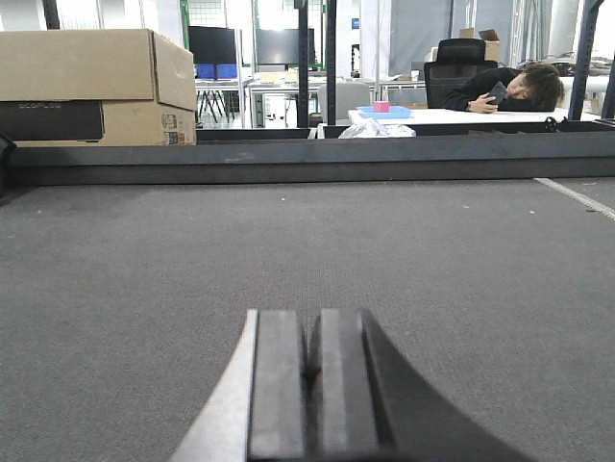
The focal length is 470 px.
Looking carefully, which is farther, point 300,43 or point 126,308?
point 300,43

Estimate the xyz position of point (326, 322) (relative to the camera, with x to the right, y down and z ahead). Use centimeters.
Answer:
(0.4, 2.3, 10.4)

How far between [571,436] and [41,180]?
3.082 ft

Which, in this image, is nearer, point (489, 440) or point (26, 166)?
point (489, 440)

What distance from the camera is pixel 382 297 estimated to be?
47.0 cm

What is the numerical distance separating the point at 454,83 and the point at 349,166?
2120mm

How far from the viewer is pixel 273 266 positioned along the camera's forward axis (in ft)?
1.801

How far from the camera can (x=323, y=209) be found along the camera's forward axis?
0.747 meters

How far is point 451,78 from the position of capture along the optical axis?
9.074ft

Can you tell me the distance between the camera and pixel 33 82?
2.912ft

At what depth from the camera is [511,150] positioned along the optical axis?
2.866 ft

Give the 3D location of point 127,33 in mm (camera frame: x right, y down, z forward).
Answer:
(-331, -336, 882)

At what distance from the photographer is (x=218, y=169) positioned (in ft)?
2.978

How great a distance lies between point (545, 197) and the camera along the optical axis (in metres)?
0.783

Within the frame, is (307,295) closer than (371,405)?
No

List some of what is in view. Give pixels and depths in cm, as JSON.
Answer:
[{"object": "low dark rail", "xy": [307, 160], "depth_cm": 89.0}, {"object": "cardboard box", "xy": [92, 87], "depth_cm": 88.8}, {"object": "belt", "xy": [288, 241], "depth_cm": 62.3}]

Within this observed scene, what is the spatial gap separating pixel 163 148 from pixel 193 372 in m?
0.609
